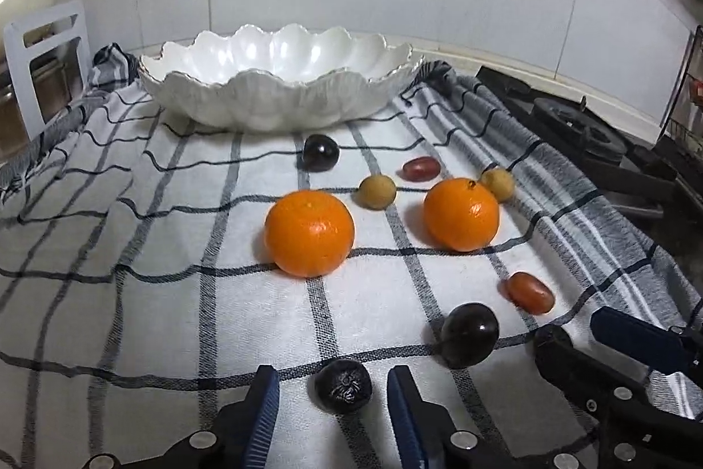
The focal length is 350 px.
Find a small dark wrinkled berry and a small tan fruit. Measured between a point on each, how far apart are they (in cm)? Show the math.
Small dark wrinkled berry: at (342, 387), depth ≈ 12.8 cm
Small tan fruit: at (377, 191), depth ≈ 20.9 cm
Difference across the image ≈ 9.8 cm
Depth difference = 20.9 - 12.8 = 8.1 cm
Straight-line distance = √(difference across the image² + depth difference²) = √(9.8² + 8.1²) = 12.7 cm
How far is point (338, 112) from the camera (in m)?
0.256
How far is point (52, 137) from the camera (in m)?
0.262
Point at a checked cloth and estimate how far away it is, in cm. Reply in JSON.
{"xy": [108, 325], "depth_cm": 14.8}
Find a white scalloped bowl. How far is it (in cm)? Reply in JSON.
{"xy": [280, 85], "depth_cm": 21.0}
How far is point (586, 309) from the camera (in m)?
0.161
